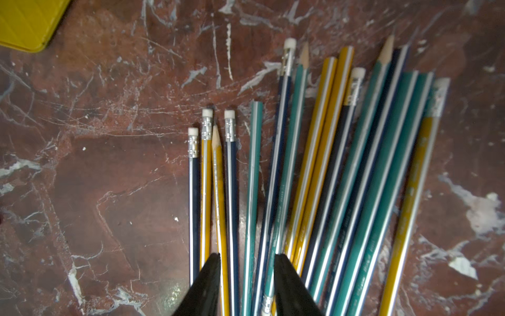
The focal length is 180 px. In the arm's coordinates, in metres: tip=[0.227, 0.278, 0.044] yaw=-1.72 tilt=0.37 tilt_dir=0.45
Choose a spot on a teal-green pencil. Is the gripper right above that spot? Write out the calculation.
Teal-green pencil: pixel (381, 67)
Where the gripper would land: (258, 226)
Gap right in the image ≈ 0.067 m
Gap up in the image ≈ 0.096 m
Image right, in the arm's axes = (cos(yaw), sin(yaw)) = (cos(-1.72), sin(-1.72)) = (-0.149, -0.989)
Image up, in the arm's axes = (-sin(yaw), cos(yaw)) = (0.989, -0.149)
Move = gap right × image right + gap up × image up = 0.067 × (-0.149, -0.989) + 0.096 × (0.989, -0.149) = (0.085, -0.081) m
New position = tip + move = (0.227, 0.278) + (0.085, -0.081) = (0.312, 0.197) m
Distance to move = √(0.085² + (-0.081)²) = 0.117 m
Lined up (within 0.02 m)? 0.117 ≥ 0.02, so no
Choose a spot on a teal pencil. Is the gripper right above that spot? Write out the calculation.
Teal pencil: pixel (425, 79)
Where the gripper would land: (258, 226)
Gap right in the image ≈ 0.089 m
Gap up in the image ≈ 0.090 m
Image right, in the arm's axes = (cos(yaw), sin(yaw)) = (cos(-1.72), sin(-1.72)) = (-0.149, -0.989)
Image up, in the arm's axes = (-sin(yaw), cos(yaw)) = (0.989, -0.149)
Move = gap right × image right + gap up × image up = 0.089 × (-0.149, -0.989) + 0.090 × (0.989, -0.149) = (0.076, -0.101) m
New position = tip + move = (0.227, 0.278) + (0.076, -0.101) = (0.303, 0.177) m
Distance to move = √(0.076² + (-0.101)²) = 0.126 m
Lined up (within 0.02 m)? 0.126 ≥ 0.02, so no
